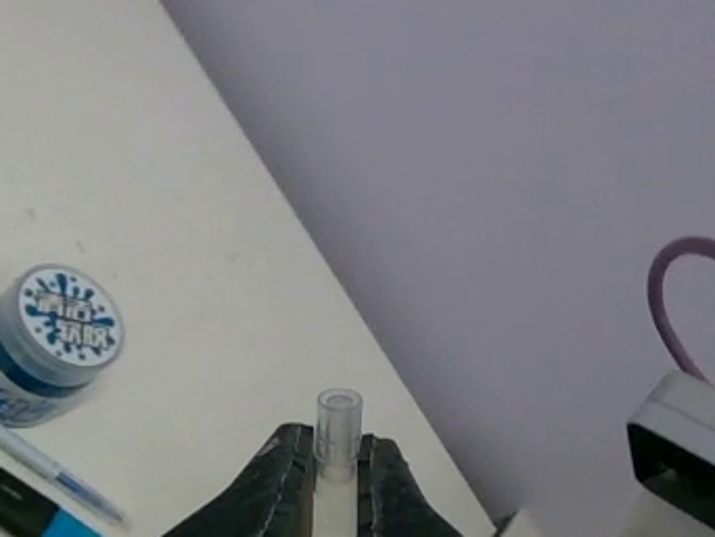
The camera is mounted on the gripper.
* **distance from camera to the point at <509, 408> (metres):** 0.777
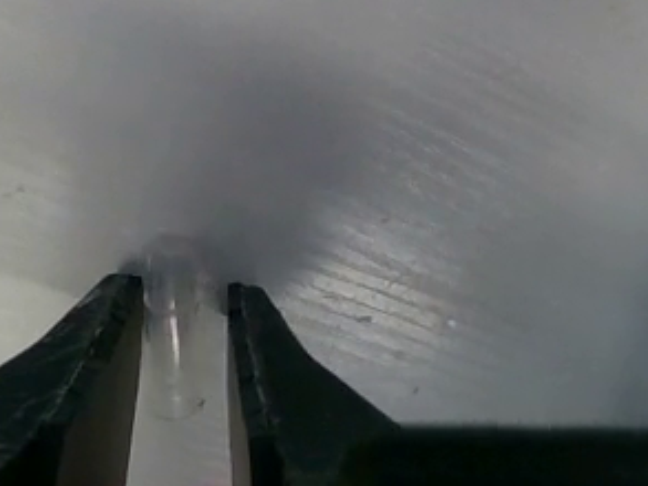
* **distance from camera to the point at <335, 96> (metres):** 0.136
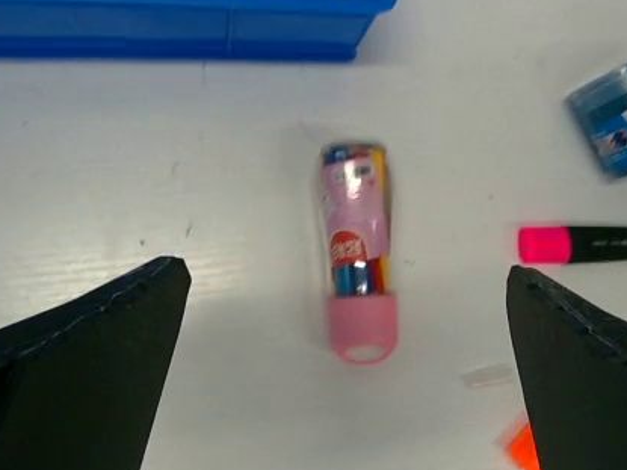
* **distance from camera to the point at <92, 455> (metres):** 0.108
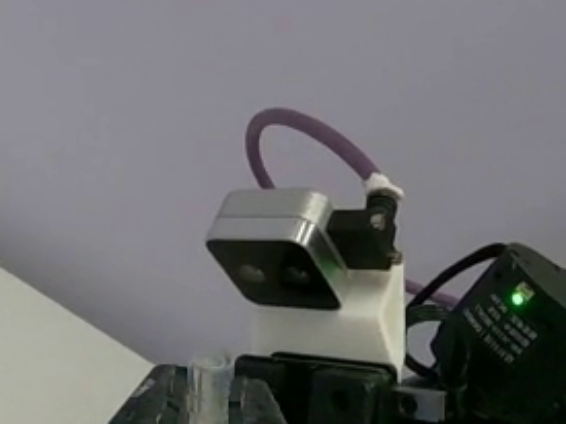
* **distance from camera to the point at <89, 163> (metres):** 0.771
